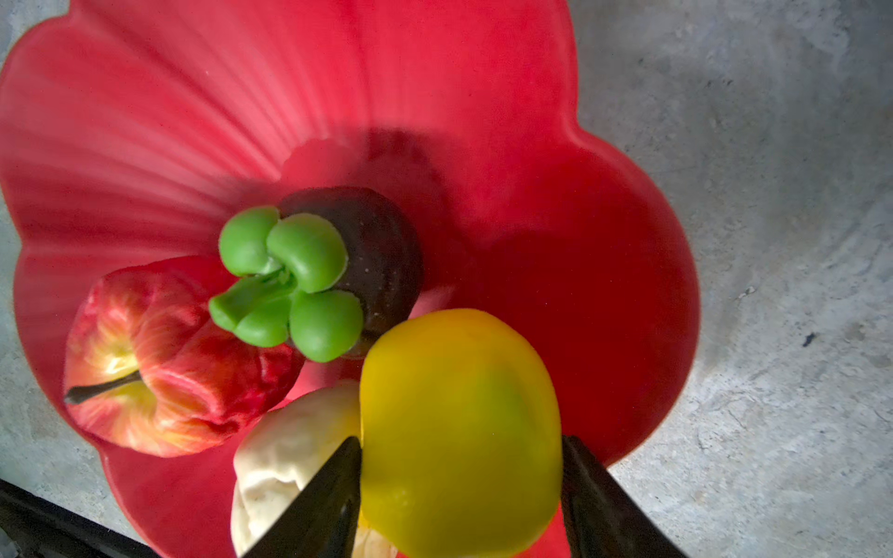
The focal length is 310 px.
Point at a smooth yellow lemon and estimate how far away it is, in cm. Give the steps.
Position in the image: (460, 483)
Edges: (361, 434), (560, 432)
Size in the image = sqrt((560 - 361)**2 + (434 - 432)**2) = 199 px
Real size ~ 5.0 cm
Depth = focal length * real size / size in the image = 310 * 5.0 / 199 = 7.8 cm
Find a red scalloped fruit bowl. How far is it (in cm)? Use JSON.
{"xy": [178, 109], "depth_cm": 12.5}
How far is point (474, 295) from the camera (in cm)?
13.7
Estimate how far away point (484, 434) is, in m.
0.072
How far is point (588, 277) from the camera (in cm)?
9.5
